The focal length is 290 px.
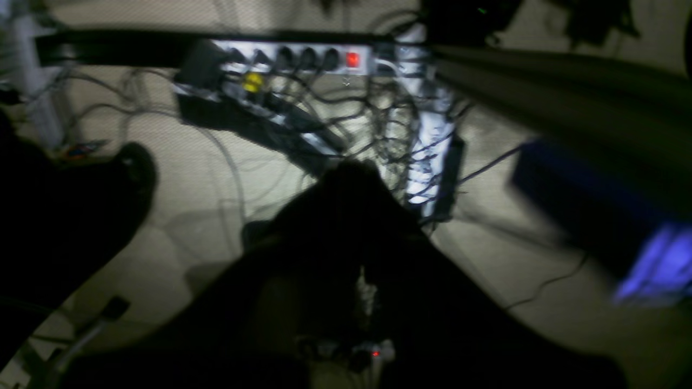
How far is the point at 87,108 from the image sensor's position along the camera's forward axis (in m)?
0.37

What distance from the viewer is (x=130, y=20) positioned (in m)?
0.33

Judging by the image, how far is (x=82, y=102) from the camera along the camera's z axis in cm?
37.0

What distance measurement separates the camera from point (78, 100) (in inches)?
14.52

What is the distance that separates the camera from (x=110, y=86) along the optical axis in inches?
14.18

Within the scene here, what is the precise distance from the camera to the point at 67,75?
1.166ft

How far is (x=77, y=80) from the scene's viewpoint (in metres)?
0.36

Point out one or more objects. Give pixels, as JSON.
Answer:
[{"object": "floor cables", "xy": [378, 124]}]
